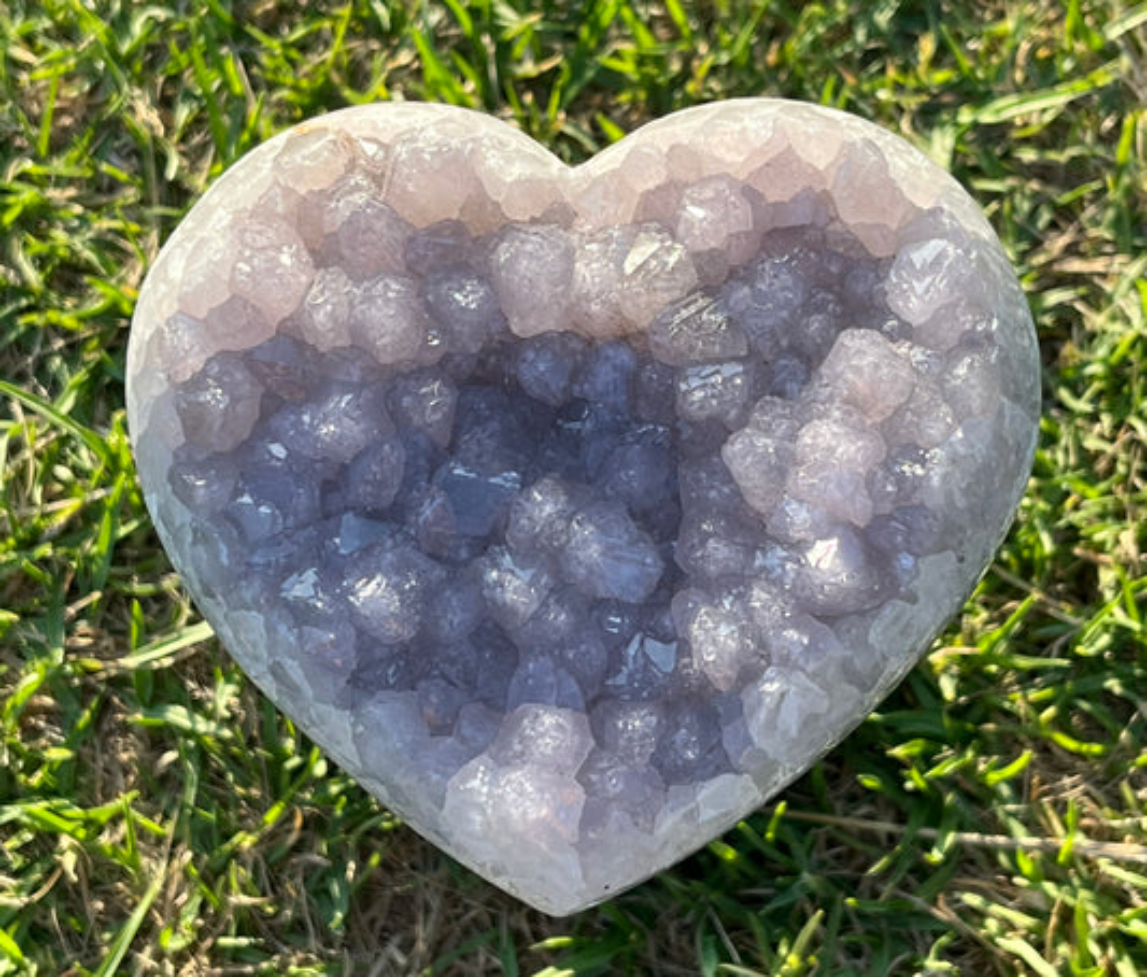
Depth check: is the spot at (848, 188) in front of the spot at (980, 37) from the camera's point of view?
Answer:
yes
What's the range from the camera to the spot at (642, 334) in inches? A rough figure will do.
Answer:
The spot at (642, 334) appears at a camera distance of 12 inches.
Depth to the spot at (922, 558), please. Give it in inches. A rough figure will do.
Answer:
The spot at (922, 558) sits 11 inches from the camera.
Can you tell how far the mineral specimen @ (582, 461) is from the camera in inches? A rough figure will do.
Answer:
Measured from the camera, the mineral specimen @ (582, 461) is 12 inches away.
